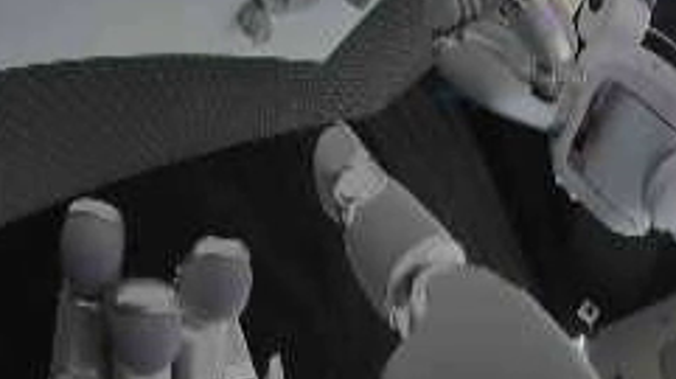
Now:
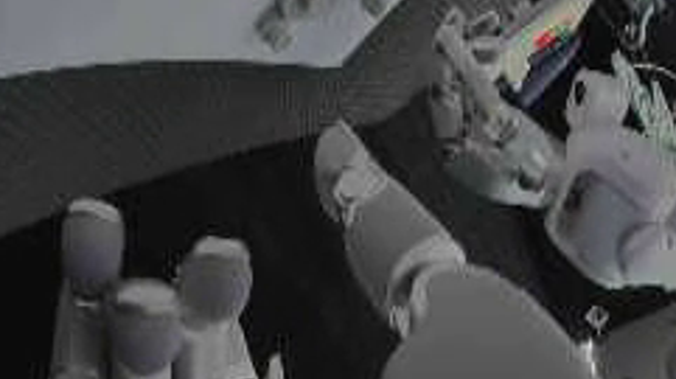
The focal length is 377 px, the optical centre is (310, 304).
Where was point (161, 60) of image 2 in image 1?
[141, 54]
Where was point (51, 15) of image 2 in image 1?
[28, 10]
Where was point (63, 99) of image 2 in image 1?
[42, 94]
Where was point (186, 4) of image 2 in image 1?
out of view
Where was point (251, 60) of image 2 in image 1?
[232, 54]
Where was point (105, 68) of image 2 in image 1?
[84, 63]
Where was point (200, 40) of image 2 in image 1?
[180, 34]
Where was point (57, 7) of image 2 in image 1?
[33, 2]
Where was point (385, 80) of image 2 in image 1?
[374, 74]
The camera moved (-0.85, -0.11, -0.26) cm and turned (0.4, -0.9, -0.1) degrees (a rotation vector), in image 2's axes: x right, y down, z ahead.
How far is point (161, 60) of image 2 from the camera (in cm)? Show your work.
Match in image 1: (141, 54)
Lens distortion: too large to triangulate
Depth by eye ≈ 20.6 cm
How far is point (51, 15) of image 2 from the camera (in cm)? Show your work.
Match in image 1: (28, 10)
Lens distortion: too large to triangulate
Depth by eye ≈ 12.3 cm
